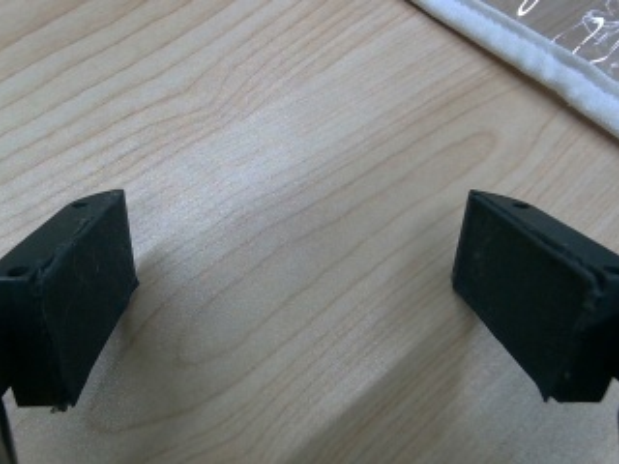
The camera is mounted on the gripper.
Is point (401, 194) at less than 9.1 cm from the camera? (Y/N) N
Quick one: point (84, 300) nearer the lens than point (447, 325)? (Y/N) Y
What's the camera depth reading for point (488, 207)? 8.8 cm
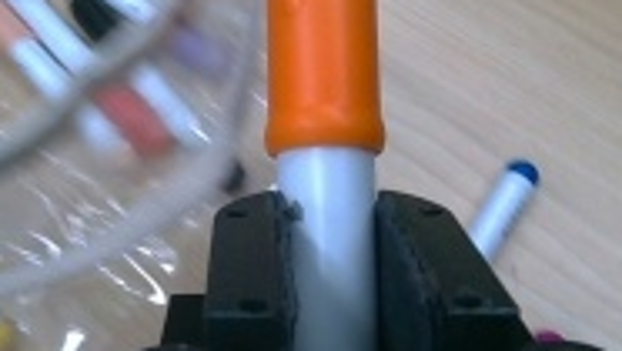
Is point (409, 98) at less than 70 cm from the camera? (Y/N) Y
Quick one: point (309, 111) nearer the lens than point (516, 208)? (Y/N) Y
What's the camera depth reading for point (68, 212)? 31.2 cm
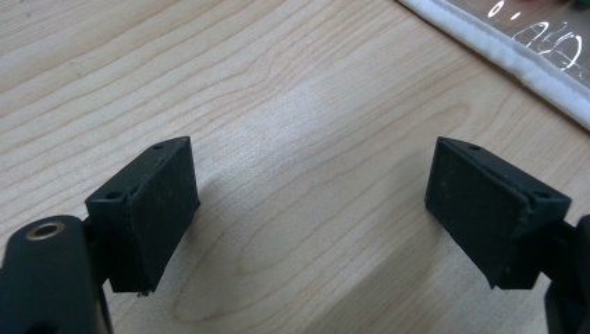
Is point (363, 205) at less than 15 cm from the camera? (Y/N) Y
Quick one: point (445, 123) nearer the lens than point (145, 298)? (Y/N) N
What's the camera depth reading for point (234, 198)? 10.3 cm
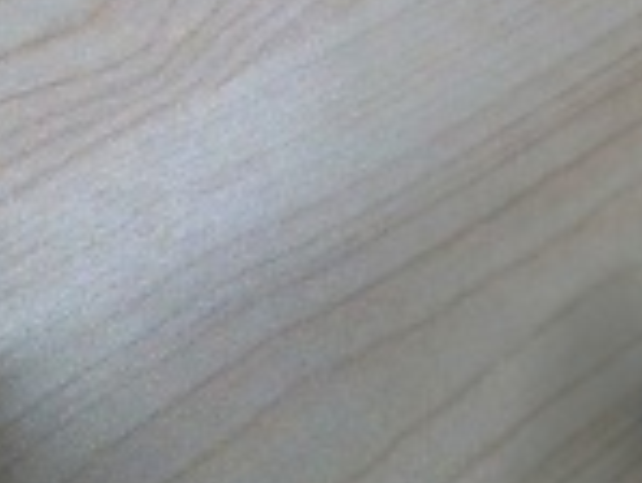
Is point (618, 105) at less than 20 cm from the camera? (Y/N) Y
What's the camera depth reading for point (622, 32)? 13.2 cm
